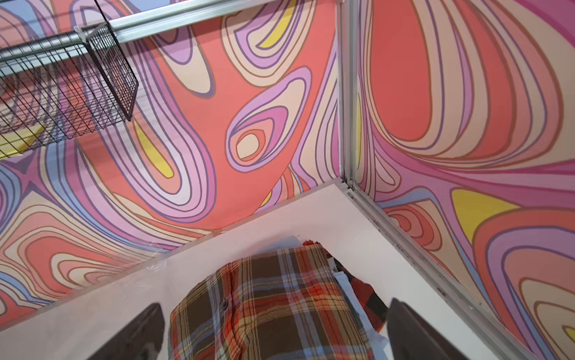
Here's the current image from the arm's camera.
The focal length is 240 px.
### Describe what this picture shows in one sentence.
A piece of plaid fabric lies on a white surface beside walls covered in a bright, swirling psychedelic pattern, with a black wire basket hanging at the upper left.

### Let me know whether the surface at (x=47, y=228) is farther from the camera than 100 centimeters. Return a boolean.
False

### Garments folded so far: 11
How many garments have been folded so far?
So far, 11 garments have been folded.

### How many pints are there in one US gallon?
Eight pints

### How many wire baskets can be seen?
One wire basket

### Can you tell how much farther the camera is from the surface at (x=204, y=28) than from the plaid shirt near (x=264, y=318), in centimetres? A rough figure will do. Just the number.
14

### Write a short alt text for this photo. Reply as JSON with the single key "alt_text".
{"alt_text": "Plaid fabric on a white surface, enclosed by walls with a colorful swirling pattern"}

